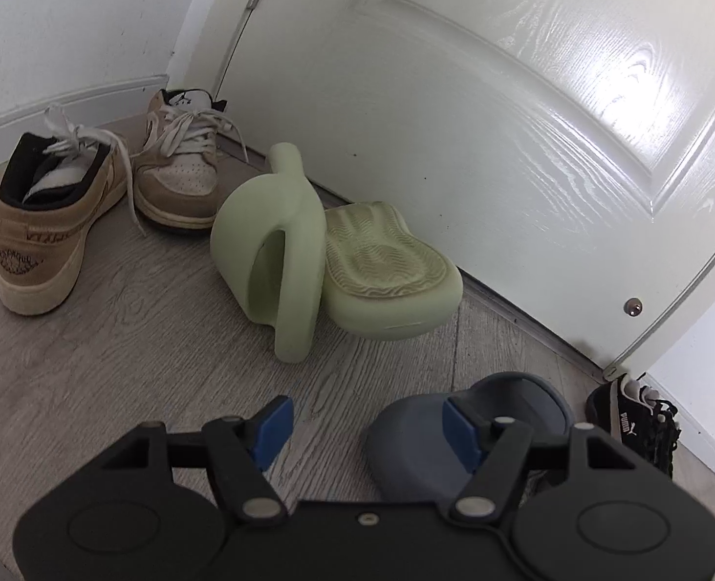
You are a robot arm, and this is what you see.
Operator: How far from the camera would you say the green slides seen at (325, 247) is?
Robot: 23.1cm
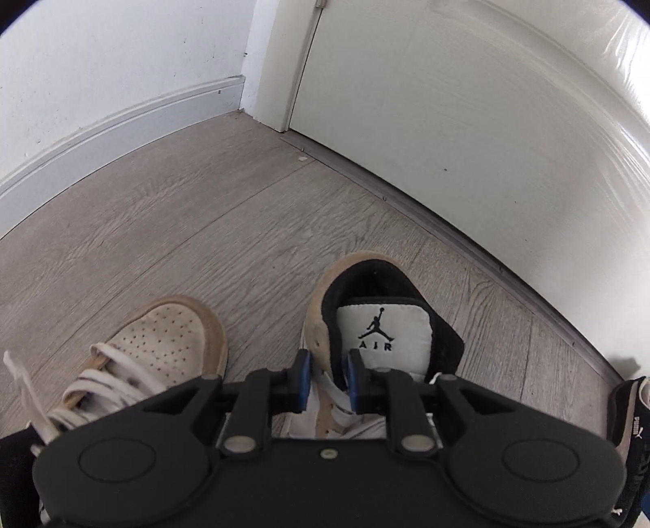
Operator: How far from the camera would you say point (131, 123) is?
Robot: 28.9cm
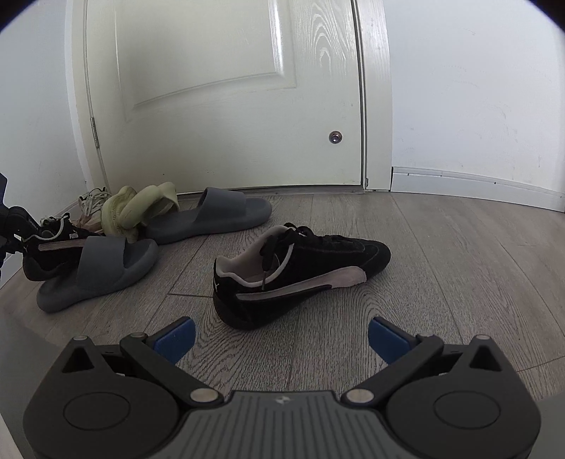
Operator: How far from the camera would you say the shut white door seen at (230, 88) is?
Robot: 51.9cm
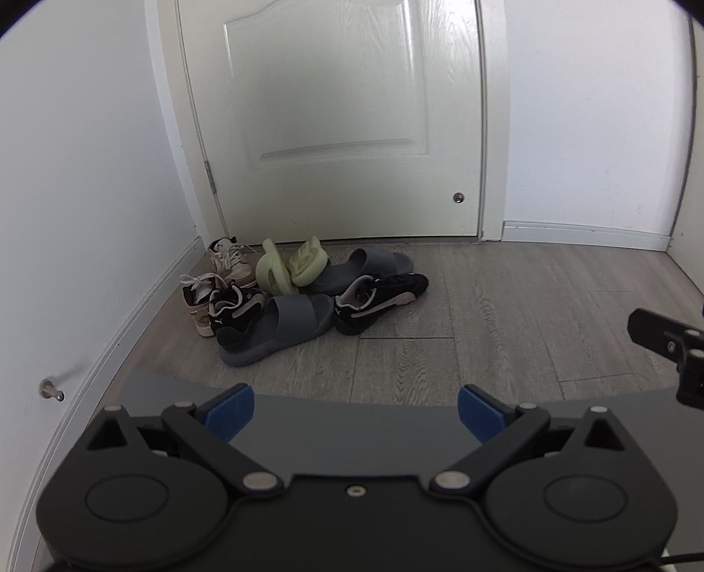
Operator: How far from the camera would you say point (324, 301) is?
Robot: 71.3cm
